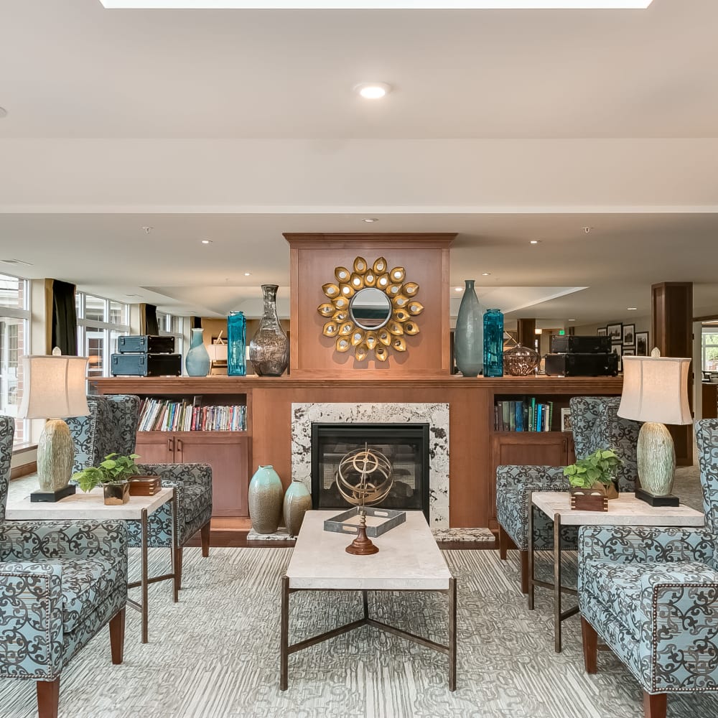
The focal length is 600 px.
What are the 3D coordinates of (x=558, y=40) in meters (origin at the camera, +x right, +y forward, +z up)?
(0.76, 2.29, 1.21)

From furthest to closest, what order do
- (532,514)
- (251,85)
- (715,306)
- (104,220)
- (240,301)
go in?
1. (240,301)
2. (715,306)
3. (104,220)
4. (532,514)
5. (251,85)

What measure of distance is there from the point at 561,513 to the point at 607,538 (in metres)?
0.25

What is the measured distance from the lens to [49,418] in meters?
2.85

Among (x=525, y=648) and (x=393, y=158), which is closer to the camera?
(x=525, y=648)

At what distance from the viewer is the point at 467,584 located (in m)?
3.60

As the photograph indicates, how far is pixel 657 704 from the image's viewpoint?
80.5 inches

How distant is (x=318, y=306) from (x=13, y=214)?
2163 mm

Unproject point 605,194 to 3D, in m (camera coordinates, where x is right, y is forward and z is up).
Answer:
(1.56, 3.81, 1.04)

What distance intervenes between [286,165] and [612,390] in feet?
9.91

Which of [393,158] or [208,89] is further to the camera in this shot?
[393,158]

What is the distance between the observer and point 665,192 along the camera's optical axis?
3.78 m

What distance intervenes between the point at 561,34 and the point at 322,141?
154 centimetres

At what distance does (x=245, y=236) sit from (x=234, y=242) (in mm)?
303

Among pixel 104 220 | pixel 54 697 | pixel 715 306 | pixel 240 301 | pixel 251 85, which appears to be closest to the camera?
pixel 54 697

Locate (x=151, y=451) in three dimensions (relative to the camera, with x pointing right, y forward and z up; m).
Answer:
(-1.66, 4.82, -0.74)

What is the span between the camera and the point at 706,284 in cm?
767

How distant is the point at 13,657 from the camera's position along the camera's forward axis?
2.01m

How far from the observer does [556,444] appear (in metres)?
4.71

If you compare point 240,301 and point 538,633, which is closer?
point 538,633

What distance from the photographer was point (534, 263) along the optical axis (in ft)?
20.0

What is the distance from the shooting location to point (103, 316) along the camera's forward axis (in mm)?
9836

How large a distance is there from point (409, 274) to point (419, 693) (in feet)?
10.0
